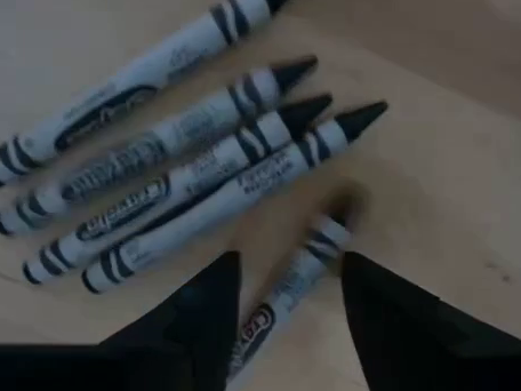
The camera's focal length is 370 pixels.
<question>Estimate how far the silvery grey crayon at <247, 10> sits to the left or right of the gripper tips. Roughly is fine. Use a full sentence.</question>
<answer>For the fingers to line up with the silvery grey crayon at <247, 10>, the hand should shift 13 mm left.</answer>
